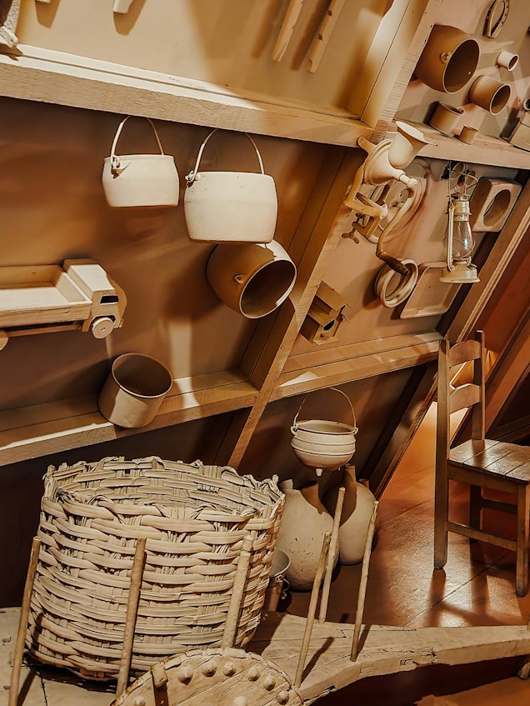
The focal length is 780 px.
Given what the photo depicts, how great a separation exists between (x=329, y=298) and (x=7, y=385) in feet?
3.51

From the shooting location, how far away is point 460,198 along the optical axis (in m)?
2.52

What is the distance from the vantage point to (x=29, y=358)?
81.5 inches

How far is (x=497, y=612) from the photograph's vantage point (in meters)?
3.24

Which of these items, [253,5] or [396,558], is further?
[396,558]

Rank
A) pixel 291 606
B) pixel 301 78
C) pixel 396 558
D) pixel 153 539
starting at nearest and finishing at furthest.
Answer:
1. pixel 153 539
2. pixel 301 78
3. pixel 291 606
4. pixel 396 558

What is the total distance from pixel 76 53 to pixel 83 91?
104 millimetres

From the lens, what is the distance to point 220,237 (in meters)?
1.88

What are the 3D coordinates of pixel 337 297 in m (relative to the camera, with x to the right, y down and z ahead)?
(0.25, -0.19, 2.65)

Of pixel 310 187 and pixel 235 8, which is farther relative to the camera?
pixel 310 187

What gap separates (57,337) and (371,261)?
1244mm

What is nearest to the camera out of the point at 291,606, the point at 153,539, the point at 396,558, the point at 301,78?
the point at 153,539

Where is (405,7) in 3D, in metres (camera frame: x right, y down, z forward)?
(0.39, -0.96, 2.08)

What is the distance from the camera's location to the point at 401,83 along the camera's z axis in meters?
2.17

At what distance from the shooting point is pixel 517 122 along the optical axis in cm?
294

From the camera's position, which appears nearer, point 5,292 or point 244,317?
point 5,292

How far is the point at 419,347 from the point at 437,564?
96 cm

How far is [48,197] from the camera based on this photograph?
1.84 m

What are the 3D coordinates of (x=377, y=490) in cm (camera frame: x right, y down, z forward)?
(55, 66, 388)

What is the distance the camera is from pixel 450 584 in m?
3.41

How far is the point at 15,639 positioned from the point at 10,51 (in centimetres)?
131

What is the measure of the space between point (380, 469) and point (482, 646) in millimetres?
1406

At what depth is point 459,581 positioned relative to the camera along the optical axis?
3.46 meters
